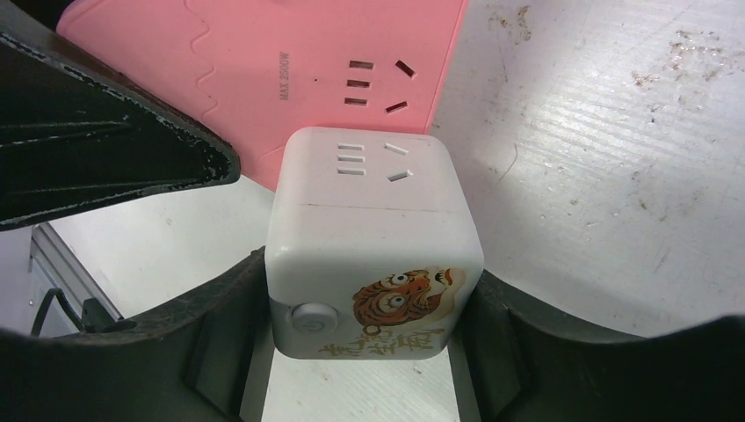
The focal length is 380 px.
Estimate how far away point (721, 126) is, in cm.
13.2
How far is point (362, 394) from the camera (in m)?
0.228
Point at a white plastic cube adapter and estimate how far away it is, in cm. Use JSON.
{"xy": [376, 255], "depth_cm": 9.3}
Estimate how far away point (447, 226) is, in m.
0.100
